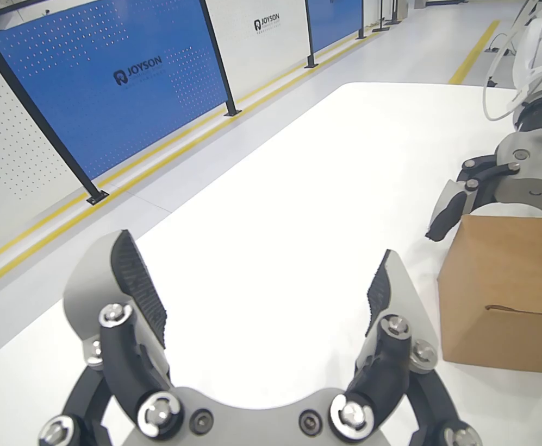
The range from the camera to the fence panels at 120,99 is 1.7 m.
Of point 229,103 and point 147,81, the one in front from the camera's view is point 147,81.
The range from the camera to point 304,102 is 2.4 m.
